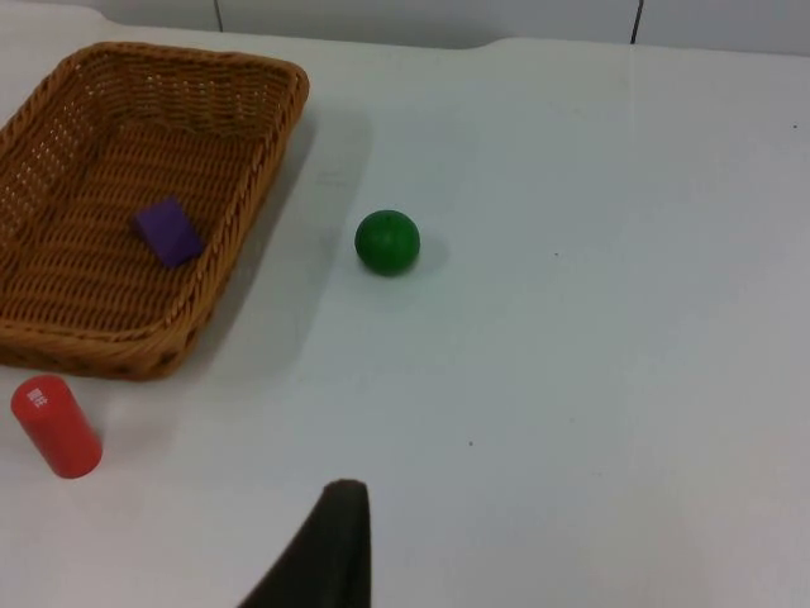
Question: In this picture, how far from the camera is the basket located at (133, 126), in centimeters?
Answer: 64.5 cm

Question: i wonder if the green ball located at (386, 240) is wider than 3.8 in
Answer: no

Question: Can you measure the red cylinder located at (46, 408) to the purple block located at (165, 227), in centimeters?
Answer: 16.5 cm

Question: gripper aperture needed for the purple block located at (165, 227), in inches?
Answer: 1.2 in

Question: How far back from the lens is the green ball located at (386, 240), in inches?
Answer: 20.1 in

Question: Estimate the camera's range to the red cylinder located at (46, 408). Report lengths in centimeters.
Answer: 39.4 cm

